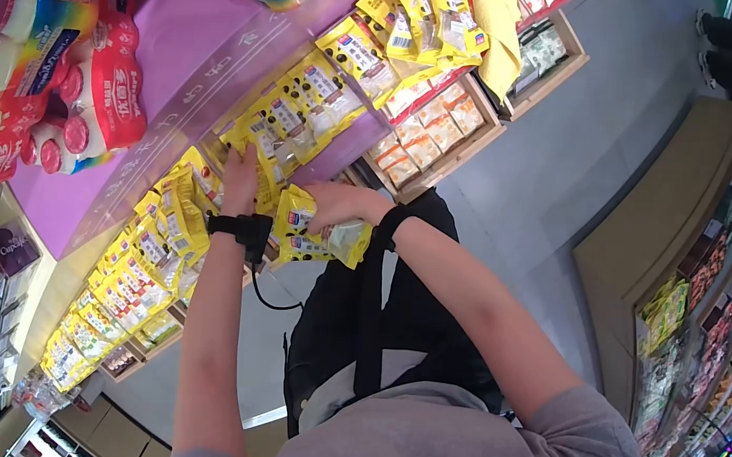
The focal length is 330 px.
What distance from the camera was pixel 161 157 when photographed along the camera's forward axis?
458 millimetres

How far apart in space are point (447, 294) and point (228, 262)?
9.82 inches

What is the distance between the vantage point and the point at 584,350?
4.681ft

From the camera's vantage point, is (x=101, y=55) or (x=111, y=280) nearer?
(x=101, y=55)

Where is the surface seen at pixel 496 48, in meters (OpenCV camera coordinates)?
(0.200, -0.249, 0.388)

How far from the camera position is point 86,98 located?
0.17 m

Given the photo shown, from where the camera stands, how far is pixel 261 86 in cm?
50.4

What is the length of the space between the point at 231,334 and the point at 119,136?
0.788ft

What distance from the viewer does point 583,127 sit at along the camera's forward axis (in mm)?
1043

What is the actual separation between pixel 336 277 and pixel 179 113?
0.39 meters

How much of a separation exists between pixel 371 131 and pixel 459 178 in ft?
2.28

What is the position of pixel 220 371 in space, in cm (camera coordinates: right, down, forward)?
(-14.4, 15.3, 29.0)

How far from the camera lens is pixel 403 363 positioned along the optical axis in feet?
1.24

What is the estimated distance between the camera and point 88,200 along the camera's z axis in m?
0.28

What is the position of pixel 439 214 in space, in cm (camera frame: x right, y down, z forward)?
(16.9, -2.9, 73.3)

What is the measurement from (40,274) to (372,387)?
531 millimetres

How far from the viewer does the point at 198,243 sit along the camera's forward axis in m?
0.46

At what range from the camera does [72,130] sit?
16.8cm

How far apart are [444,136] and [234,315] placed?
2.113ft
